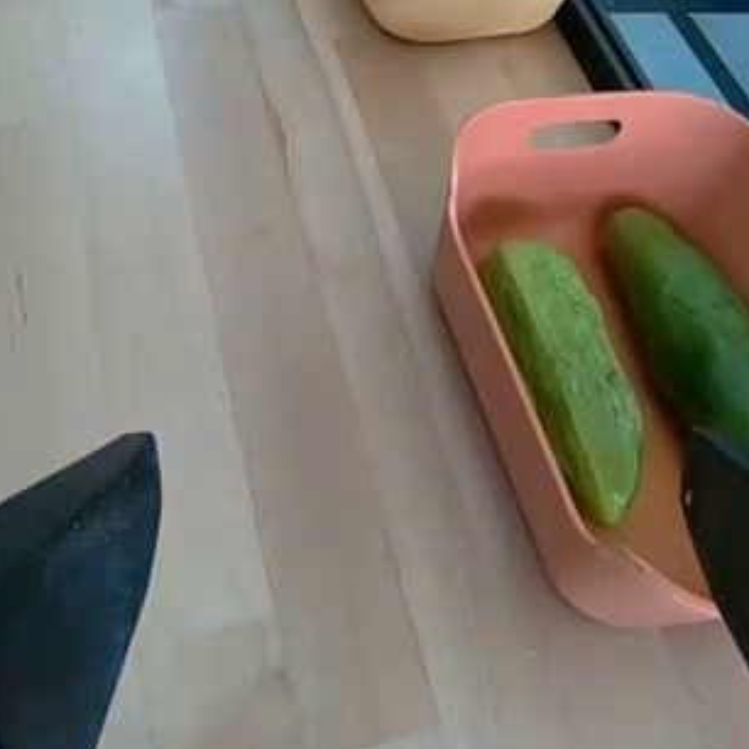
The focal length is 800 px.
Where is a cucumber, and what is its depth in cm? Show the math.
Position in the image: (544, 304)
Opposite edges: (519, 244), (628, 503)
Apparent size = sqrt((628 - 519)^2 + (503 - 244)^2) = 281 px
Actual size ≈ 11.1 cm
Distance = focal length * actual size / apparent size = 800 * 11.1 / 281 = 31.6 cm
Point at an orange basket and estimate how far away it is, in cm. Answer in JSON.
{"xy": [686, 162], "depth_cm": 35.9}
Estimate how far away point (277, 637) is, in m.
0.27
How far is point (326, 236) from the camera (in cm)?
36.5
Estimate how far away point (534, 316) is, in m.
0.31
